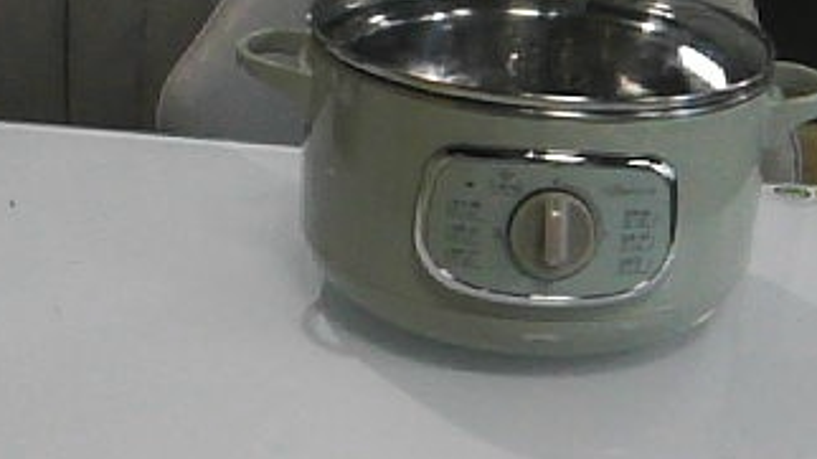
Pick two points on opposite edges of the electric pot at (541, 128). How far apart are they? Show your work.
Real span ≈ 25.4 cm
Edge pixels: (312, 9), (736, 279)
Apparent span = √((736 − 312)² + (279 − 9)²) = 503 px
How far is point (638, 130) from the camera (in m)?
0.561
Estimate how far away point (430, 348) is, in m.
0.644
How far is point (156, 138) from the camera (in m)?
0.858
